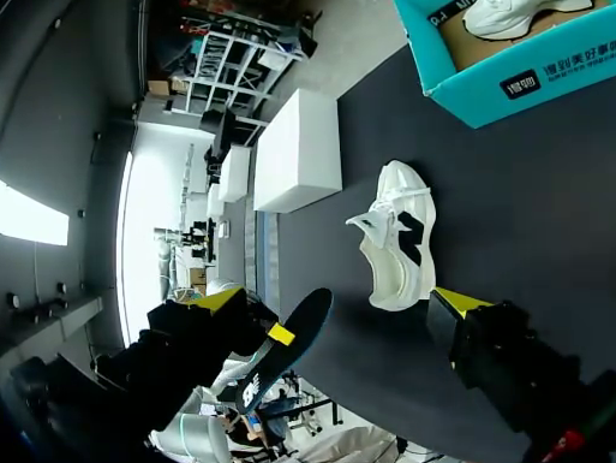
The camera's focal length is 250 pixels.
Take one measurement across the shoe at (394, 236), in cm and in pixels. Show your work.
Actual span ≈ 14.6 cm
Edges: (359, 247), (434, 224)
Span in pixels = √((434 − 359)² + (247 − 224)²) = 78 px
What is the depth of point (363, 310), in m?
0.584
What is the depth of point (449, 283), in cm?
40.7
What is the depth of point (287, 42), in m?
2.833
